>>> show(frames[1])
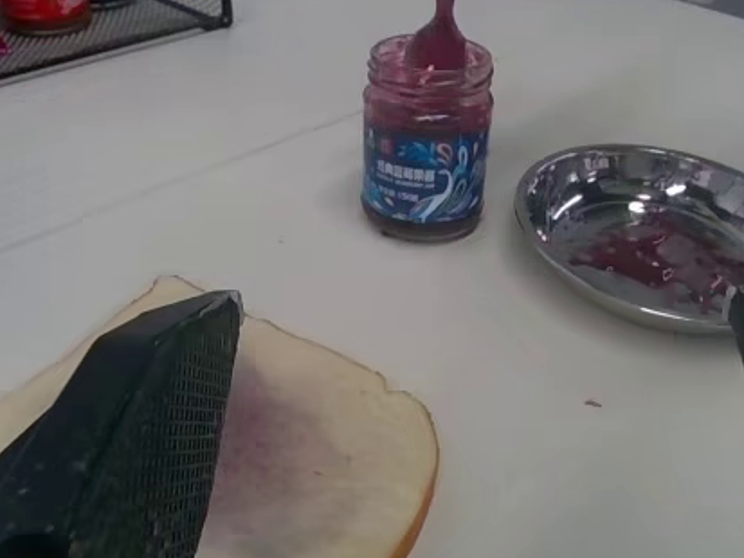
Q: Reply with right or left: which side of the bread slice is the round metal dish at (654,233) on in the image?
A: right
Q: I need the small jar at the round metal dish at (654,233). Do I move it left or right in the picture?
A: right
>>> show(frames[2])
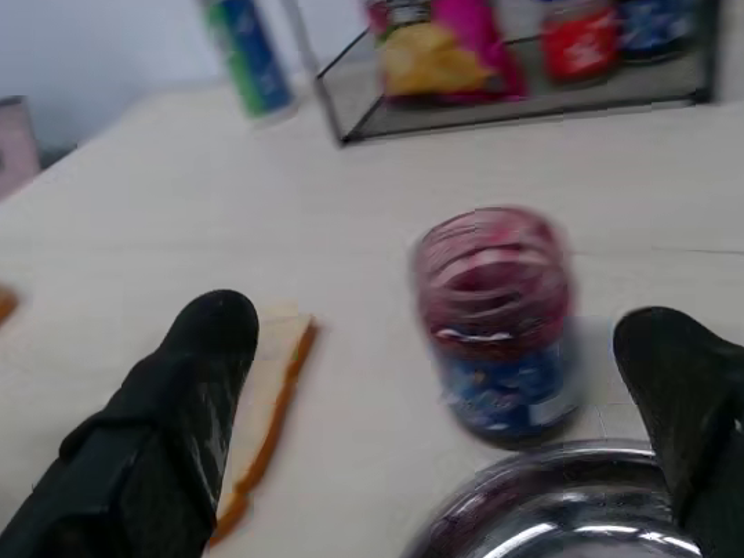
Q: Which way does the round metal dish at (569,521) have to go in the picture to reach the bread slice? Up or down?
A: up
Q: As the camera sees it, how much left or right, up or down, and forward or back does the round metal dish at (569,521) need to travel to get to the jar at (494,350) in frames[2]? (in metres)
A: left: 0.025 metres, up: 0.058 metres and forward: 0.001 metres
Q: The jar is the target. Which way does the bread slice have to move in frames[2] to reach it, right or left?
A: right
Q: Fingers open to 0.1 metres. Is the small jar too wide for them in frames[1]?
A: no
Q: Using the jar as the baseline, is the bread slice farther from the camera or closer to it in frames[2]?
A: farther
